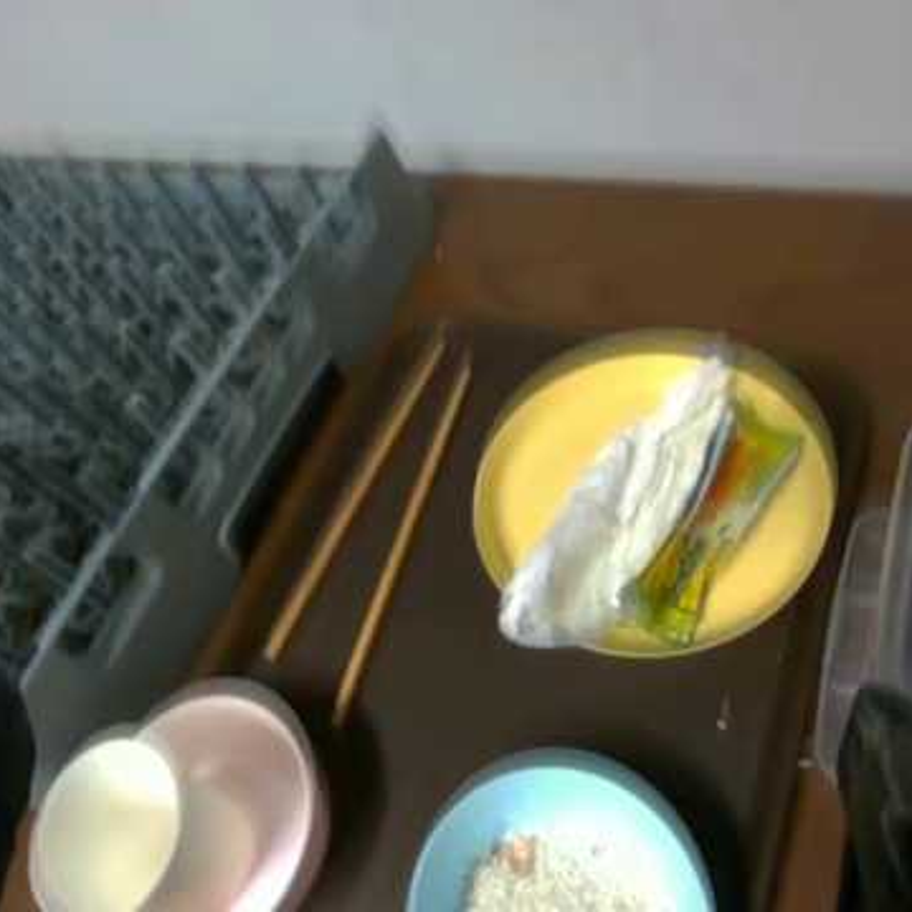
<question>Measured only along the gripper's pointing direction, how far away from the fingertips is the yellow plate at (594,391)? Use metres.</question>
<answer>Around 0.386 m forward.</answer>
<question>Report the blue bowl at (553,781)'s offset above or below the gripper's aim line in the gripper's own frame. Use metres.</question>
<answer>It's 0.218 m down in the gripper's frame.</answer>
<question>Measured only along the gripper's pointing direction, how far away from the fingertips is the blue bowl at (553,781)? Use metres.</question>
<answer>Around 0.205 m forward.</answer>
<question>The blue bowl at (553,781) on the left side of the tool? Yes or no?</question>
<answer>no</answer>
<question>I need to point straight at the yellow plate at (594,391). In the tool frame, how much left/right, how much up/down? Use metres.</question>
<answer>It's 0.097 m right and 0.098 m down.</answer>
